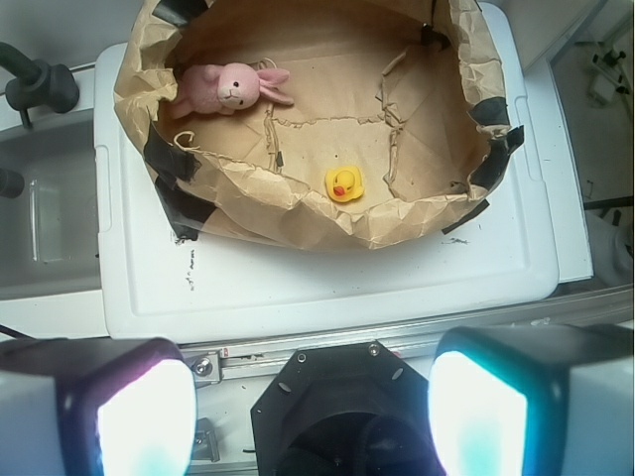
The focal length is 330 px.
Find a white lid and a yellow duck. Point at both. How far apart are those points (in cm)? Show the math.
White lid: pixel (327, 282), depth ~ 28.6 cm
Yellow duck: pixel (342, 185), depth ~ 27.5 cm
Offset across the image ~ 8.3 cm
Depth offset = 28.6 - 27.5 = 1.1 cm
Straight-line distance = sqrt(offset across the image**2 + depth offset**2) = sqrt(8.3**2 + 1.1**2) = 8.4 cm
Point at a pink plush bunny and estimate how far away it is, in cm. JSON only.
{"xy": [225, 87], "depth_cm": 26.7}
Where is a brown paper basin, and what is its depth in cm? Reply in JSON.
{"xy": [298, 204], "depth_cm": 18.7}
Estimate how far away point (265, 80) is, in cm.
27.9
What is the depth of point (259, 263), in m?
0.290
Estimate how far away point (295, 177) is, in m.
0.297
